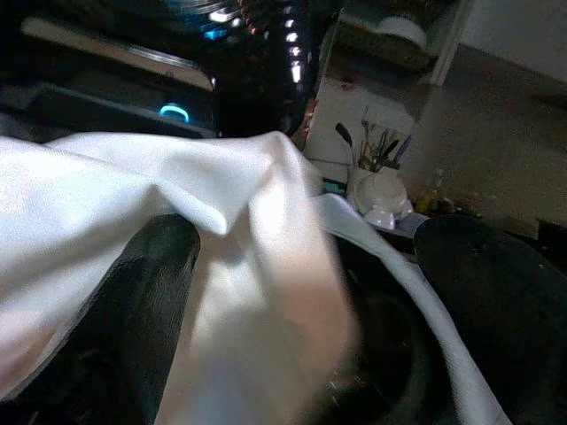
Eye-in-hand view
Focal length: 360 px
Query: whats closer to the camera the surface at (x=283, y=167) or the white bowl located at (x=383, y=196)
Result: the surface at (x=283, y=167)
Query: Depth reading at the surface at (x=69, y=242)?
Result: 8.4 cm or so.
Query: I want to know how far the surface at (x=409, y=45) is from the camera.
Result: It's about 91.0 cm away.
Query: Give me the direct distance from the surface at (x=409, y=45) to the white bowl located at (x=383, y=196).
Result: My estimate is 39.4 cm.
